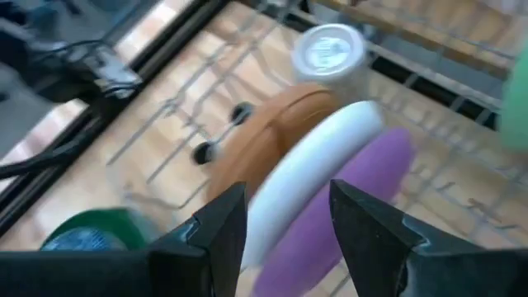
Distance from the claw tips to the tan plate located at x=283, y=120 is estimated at 12.1 cm.
